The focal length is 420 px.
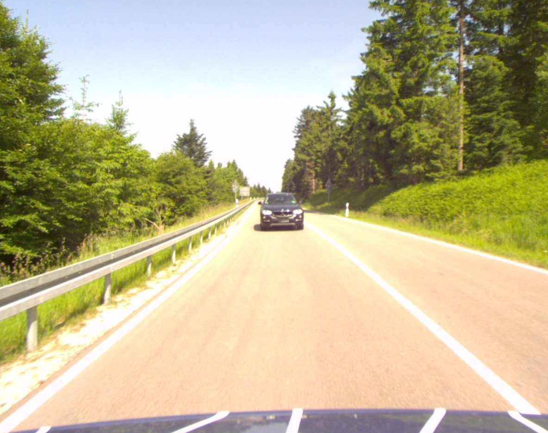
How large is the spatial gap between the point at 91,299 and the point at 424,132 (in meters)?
28.4

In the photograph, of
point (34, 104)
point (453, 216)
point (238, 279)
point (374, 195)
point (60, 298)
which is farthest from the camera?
point (374, 195)

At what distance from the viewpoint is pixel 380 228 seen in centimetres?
2083

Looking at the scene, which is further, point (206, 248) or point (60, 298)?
point (206, 248)

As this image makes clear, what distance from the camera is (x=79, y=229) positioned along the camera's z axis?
15158 mm

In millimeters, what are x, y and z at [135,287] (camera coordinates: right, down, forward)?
(-2511, 1296, 8008)

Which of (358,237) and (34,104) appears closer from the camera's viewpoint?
(34,104)

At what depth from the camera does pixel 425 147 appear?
3006cm

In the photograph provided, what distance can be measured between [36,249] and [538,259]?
14.4 metres

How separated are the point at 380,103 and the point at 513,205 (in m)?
16.7

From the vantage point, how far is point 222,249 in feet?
45.0

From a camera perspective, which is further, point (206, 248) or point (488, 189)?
point (488, 189)

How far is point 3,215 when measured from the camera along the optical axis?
1408 cm

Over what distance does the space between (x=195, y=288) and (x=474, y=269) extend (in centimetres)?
599

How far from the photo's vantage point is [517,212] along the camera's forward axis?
15013mm

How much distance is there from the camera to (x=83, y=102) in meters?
16.2

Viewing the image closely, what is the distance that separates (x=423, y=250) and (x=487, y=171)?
12.2 m

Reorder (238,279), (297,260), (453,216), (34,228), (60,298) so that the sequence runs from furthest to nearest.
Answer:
1. (453,216)
2. (34,228)
3. (297,260)
4. (238,279)
5. (60,298)

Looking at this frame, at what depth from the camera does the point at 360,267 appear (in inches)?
387

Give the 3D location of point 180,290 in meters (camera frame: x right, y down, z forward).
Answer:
(-1.67, 1.35, 7.93)

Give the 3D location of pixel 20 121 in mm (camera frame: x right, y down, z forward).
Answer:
(-6689, -2557, 11565)

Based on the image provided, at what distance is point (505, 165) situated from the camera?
22.7 metres

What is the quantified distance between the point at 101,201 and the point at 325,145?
5765cm
